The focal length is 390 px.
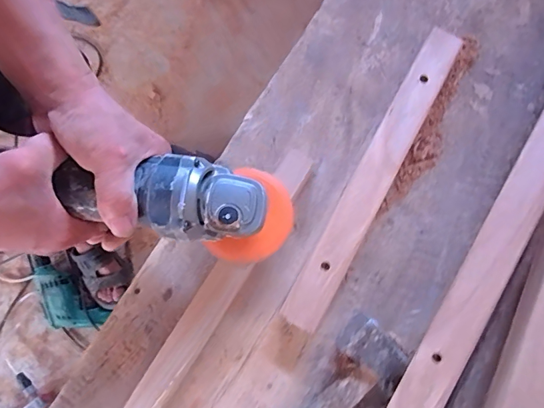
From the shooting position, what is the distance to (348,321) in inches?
16.28

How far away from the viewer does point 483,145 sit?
1.449 ft

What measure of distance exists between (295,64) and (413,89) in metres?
0.145

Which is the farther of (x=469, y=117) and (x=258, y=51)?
(x=258, y=51)

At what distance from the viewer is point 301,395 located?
0.404 m

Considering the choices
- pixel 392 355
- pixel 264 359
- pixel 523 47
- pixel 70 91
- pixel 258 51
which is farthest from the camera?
pixel 258 51

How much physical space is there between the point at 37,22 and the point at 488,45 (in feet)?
1.587

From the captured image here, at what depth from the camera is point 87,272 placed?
1.087 m

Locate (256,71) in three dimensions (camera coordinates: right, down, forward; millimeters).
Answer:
(-46, -413, 1222)

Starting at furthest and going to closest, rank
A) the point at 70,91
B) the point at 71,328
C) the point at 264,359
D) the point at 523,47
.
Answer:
the point at 71,328
the point at 523,47
the point at 264,359
the point at 70,91

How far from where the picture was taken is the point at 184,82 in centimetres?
124.9

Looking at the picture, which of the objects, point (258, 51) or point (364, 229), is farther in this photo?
point (258, 51)

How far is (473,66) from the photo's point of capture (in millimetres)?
459

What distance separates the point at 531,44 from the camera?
0.475 m

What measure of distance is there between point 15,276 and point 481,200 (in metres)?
1.221

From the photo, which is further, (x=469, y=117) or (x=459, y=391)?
(x=469, y=117)

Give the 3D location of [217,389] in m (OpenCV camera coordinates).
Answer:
(-0.056, 0.193, 0.413)

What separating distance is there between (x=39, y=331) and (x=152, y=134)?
3.383 ft

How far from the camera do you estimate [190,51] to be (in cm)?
126.3

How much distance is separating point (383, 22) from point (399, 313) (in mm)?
355

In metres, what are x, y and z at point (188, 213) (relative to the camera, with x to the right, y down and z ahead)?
(-0.064, 0.007, 0.309)

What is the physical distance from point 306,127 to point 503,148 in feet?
0.775

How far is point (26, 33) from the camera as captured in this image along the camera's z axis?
0.975 ft
